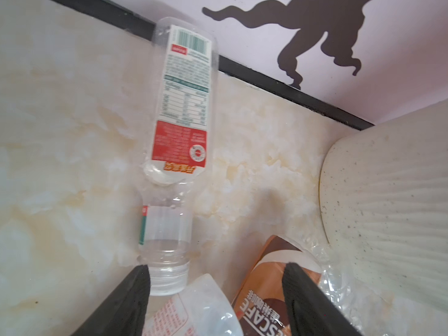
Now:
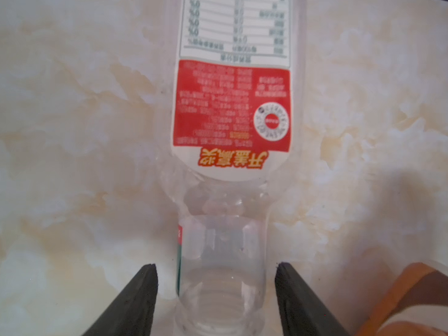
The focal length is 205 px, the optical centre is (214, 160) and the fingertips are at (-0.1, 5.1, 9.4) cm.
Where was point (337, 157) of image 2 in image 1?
[235, 177]
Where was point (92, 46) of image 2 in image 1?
[85, 93]
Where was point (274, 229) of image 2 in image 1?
[198, 219]
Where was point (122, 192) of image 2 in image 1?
[97, 191]
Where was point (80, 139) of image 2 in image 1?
[69, 152]
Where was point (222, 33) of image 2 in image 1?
[177, 111]
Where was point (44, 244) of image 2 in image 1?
[30, 226]
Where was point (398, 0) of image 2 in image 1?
[268, 96]
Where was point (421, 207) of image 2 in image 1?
[278, 209]
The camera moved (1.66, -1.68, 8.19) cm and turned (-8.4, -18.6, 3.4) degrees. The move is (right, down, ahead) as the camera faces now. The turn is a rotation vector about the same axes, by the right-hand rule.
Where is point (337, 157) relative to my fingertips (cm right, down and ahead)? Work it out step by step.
Match in image 1: (235, 177)
Lens distortion: small
Corrected for the turn = (235, 177) rotated by (8.4, 18.6, -3.4) degrees = (307, 143)
Parallax in x = 307 - 337 = -30 px
Pixels from centre = 307 - 214 = 93 px
Depth = (focal length × move right - pixels from centre × move ahead) / parallax = (205 × 1.66 - 93 × 8.19) / (-30) = (340.3 - 761.67) / (-30) = -421.37 / (-30) = 14.0 cm
Right of the camera = (x - centre x) × depth / focal length = (337 - 214) × 14.0 / 205 = 8.4 cm
Down from the camera = (y - centre y) × depth / focal length = (157 - 160) × 14.0 / 205 = -0.2 cm
From the fingertips = (right, down, depth) - fingertips = (8.4, -0.2, 14.0) - (-0.1, 5.1, 9.4) = (8.5, -5.3, 4.6) cm
Would the fingertips close on that exact spot? no
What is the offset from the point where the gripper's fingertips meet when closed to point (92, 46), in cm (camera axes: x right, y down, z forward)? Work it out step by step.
Match in image 1: (85, 93)
Lens distortion: small
Corrected for the turn = (85, 93) rotated by (8.4, 18.6, -3.4) degrees = (156, 75)
Parallax in x = 156 - 92 = 64 px
Pixels from centre = 156 - 214 = -58 px
Depth = (focal length × move right - pixels from centre × move ahead) / parallax = (205 × 1.66 - (-58) × 8.19) / 64 = (340.3 - (-475.02)) / 64 = 815.32 / 64 = 12.7 cm
Right of the camera ≈ -7.6 cm
Down from the camera ≈ -6.6 cm
From the fingertips = (right, down, depth) - fingertips = (-7.6, -6.6, 12.7) - (-0.1, 5.1, 9.4) = (-7.5, -11.7, 3.3) cm
Would the fingertips close on that exact spot? no
